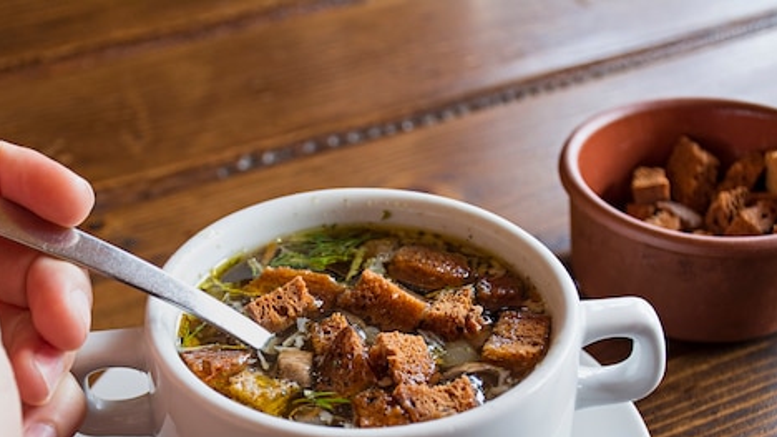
<question>What depth does the camera see the bowl of croutons at (696, 215) at (millimeters)?</question>
<answer>555 mm</answer>
<question>How far off is the bowl handle at (638, 359) from whoever took this picture (millimeters)?</question>
<answer>472 mm</answer>
<question>Checking: how far is the bread crouton at (309, 278) from the bowl of croutons at (696, 215) (millimeters)?</question>
<answer>137 mm</answer>
<question>Depth estimate for the bread crouton at (309, 278), please. Measure in millimeters.</question>
<answer>499 mm</answer>
